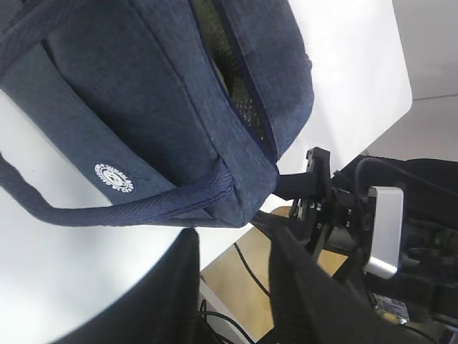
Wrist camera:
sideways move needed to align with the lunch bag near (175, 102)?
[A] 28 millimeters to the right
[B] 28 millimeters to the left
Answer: B
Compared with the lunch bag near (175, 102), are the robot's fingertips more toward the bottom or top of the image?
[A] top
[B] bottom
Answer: B
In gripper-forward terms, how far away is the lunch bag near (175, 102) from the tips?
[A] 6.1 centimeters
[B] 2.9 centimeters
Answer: A
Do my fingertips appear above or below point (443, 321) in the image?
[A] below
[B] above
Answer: B
